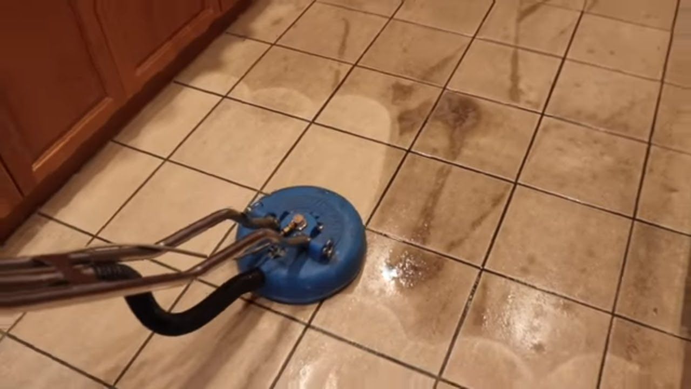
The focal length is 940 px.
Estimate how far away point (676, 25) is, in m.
2.958
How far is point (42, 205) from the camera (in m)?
2.501
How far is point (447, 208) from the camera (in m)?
2.447
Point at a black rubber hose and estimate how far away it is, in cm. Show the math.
Position in the image: (188, 316)
Endpoints: (96, 275), (259, 286)
Apparent span = sqrt((259 - 96)^2 + (286 - 275)^2) = 163 px
Real span: about 35.0 cm
Depth = focal length * real span / apparent span = 940 * 35.0 / 163 = 201.8 cm
